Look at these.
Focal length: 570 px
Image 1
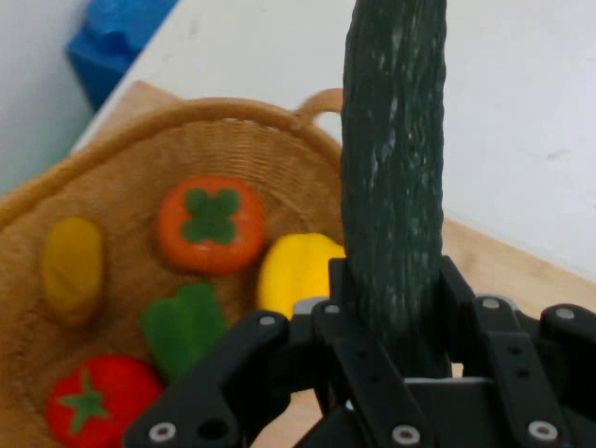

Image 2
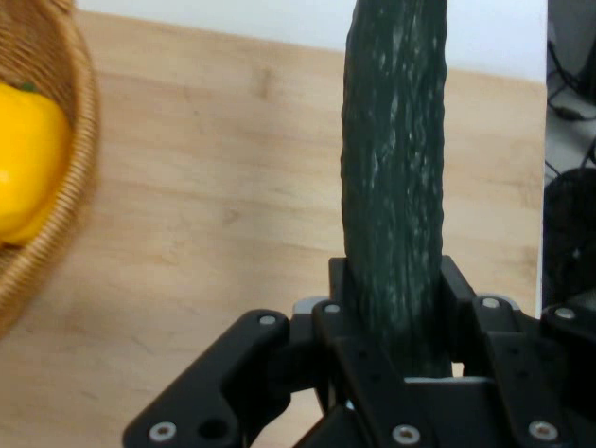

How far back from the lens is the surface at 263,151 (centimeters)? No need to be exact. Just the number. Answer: 37
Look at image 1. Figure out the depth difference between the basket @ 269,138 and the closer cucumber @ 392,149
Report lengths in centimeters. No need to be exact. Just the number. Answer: 36
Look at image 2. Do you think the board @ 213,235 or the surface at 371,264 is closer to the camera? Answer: surface at 371,264
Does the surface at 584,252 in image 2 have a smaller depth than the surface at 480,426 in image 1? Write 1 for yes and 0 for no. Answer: 0
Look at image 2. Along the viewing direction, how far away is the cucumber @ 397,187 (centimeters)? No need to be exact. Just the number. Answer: 17
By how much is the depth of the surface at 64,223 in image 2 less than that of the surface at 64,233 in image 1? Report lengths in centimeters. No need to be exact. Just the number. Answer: 18
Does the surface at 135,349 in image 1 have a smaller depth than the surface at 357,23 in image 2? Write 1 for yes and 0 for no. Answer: 0
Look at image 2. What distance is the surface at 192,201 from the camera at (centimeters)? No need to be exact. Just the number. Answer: 36
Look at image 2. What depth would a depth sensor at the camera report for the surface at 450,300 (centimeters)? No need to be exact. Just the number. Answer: 16
